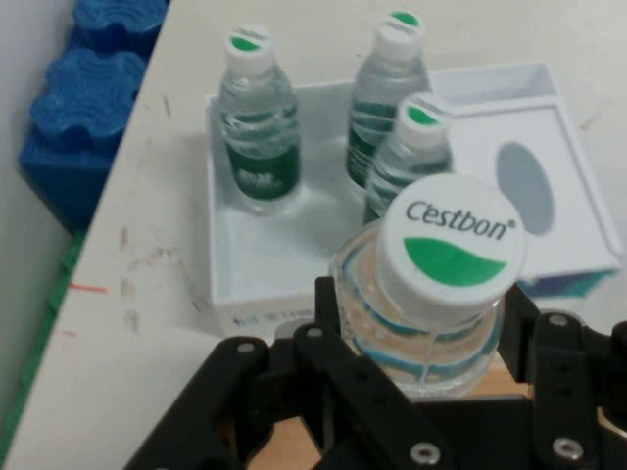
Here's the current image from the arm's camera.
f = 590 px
Input: If the image is revealed gradually from the bottom up, which of the bottle at (258, 98) or the cap at (452, 235) appears first?
Output: the cap
Input: If the goal is to get the cap at (452, 235) farther from the photo's vertical midline, should I tap its right or left side?
Output: left
Input: Suppose the cap at (452, 235) was accidentally set down in the bottle at (258, 98)'s spot. To return it, should it go left or right in this view?
Output: right
Input: Is a small leftward camera yaw a good way to centre the box at (514, 141)?
Output: no
